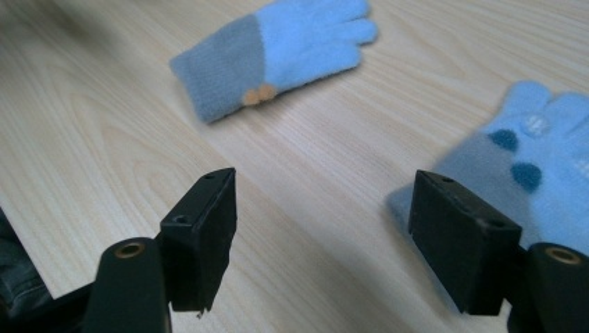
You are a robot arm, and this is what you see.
From where the camera stands, is the plain glove at (278, 47) or the surface at (484, 158) closer? -> the surface at (484, 158)
From where the camera stands, is the surface at (266, 50) or the surface at (217, 297) closer? -> the surface at (217, 297)
From where the camera stands, is the surface at (342, 90) or the surface at (302, 218) closer? -> the surface at (302, 218)
From where the camera stands, is the surface at (436, 189) or the surface at (90, 185) closer? -> the surface at (436, 189)
Length of the straight line joining the surface at (90, 185) and the plain glove at (278, 47), in meters? A rough figure will do. -> 0.14 metres
